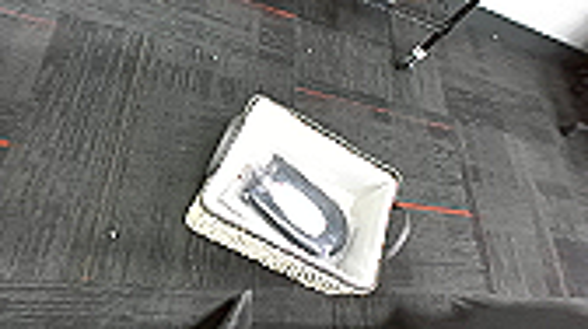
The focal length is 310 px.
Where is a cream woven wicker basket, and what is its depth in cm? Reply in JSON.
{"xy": [260, 257], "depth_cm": 67.5}
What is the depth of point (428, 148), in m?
1.074
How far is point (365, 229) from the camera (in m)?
0.724
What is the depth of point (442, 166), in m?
1.069
